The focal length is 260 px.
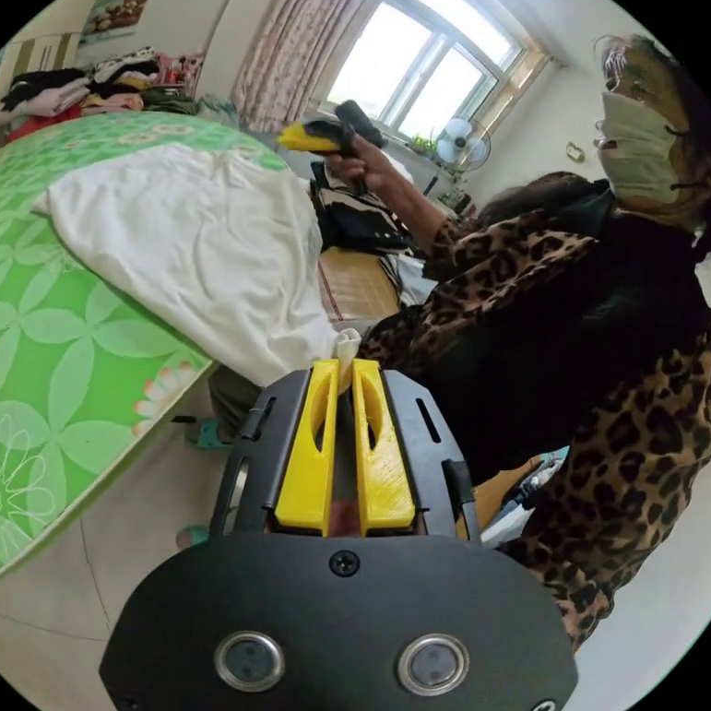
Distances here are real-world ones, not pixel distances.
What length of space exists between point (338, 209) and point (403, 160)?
6.329ft

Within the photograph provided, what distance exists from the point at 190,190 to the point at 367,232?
33.03 inches

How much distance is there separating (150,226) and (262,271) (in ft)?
0.446

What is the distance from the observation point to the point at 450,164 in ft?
6.595

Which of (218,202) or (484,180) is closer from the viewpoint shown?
(218,202)

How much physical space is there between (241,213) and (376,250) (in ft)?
2.906

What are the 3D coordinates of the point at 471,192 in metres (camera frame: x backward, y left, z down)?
(-2.717, -1.488, -2.035)

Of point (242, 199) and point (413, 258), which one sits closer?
point (242, 199)

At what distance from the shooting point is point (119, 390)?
0.399 feet

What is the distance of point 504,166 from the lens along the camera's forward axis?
2.255 meters

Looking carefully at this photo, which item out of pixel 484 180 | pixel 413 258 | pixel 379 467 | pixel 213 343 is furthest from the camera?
pixel 484 180

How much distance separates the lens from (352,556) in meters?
0.046

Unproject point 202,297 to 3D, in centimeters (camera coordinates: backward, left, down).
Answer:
(-18.4, 12.3, -4.9)

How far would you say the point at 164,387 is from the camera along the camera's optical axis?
14.2 cm

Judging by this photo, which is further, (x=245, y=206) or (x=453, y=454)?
(x=245, y=206)

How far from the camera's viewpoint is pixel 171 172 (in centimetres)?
25.8

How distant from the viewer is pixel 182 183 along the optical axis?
0.837 feet

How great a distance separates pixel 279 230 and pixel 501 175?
3.366 meters

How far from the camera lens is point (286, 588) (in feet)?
0.124

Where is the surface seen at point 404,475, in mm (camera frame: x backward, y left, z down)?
(-70, -15, 35)

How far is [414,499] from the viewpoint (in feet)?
0.209

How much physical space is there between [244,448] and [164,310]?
156 millimetres

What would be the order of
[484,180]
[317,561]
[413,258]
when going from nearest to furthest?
1. [317,561]
2. [413,258]
3. [484,180]
